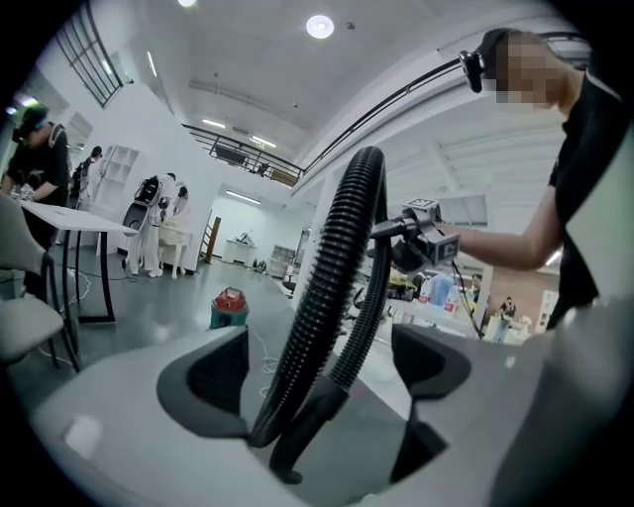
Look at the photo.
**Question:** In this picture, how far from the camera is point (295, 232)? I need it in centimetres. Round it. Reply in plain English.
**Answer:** From the viewpoint of this photo, point (295, 232) is 618 cm away.

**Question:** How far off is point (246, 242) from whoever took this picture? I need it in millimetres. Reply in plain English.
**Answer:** Point (246, 242) has a depth from the camera of 5007 mm.

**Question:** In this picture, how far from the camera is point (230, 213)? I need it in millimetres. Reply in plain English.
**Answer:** The distance between the lens and point (230, 213) is 4768 mm.

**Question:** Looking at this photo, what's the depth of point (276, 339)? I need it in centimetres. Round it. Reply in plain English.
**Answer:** In this image, the depth of point (276, 339) is roughly 136 cm.

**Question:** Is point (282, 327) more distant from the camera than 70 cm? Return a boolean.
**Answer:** True

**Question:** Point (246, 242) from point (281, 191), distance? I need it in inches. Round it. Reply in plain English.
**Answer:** The actual distance between point (246, 242) and point (281, 191) is close to 86 in.

